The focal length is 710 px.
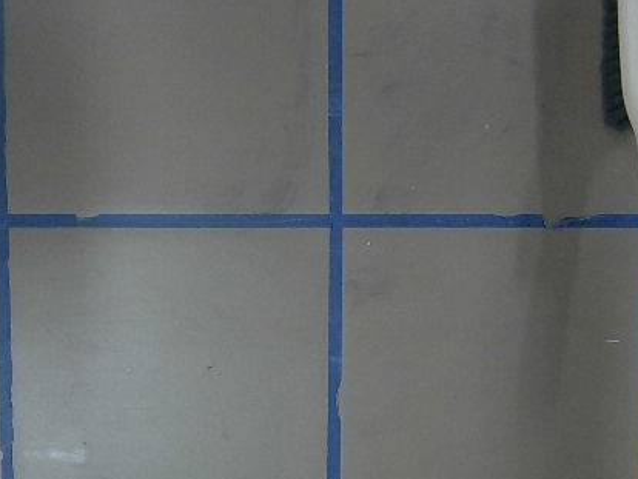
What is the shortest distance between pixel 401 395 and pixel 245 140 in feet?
0.725

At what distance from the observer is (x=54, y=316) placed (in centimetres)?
53.1

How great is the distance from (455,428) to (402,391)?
49mm

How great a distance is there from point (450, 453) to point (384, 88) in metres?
0.277

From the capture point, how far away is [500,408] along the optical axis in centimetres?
52.8

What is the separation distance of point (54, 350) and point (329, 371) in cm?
20.4

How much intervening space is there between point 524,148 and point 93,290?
0.334m

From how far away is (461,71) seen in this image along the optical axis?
0.519m

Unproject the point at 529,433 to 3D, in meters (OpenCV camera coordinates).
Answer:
(0.159, 0.147, 0.529)

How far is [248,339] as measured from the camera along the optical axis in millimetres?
530

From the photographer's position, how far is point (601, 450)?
1.733ft

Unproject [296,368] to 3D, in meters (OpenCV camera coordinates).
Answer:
(-0.017, 0.097, 0.530)

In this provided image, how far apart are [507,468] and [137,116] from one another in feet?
1.247

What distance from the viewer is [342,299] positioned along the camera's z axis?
527 mm

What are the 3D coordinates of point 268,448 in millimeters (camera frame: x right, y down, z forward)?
(-38, 158, 533)

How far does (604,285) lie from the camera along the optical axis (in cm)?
52.3

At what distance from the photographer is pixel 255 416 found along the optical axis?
53.2cm

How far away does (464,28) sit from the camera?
51.7cm
